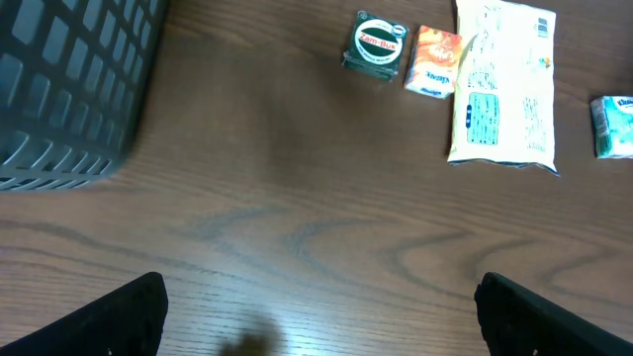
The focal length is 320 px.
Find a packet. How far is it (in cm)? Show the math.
Location: (504, 88)
Edge pixels: (457, 83), (553, 88)
Span in the image = sqrt((553 - 457)**2 + (88 - 83)**2) = 96 px
True span ~ 11.6 cm
Distance = focal length * true span / span in the image = 320 * 11.6 / 96 = 38.7 cm
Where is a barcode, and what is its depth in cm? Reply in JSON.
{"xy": [541, 28], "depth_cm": 37.7}
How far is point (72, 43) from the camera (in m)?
0.20
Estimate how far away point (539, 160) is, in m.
0.36
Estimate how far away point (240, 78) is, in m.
0.36
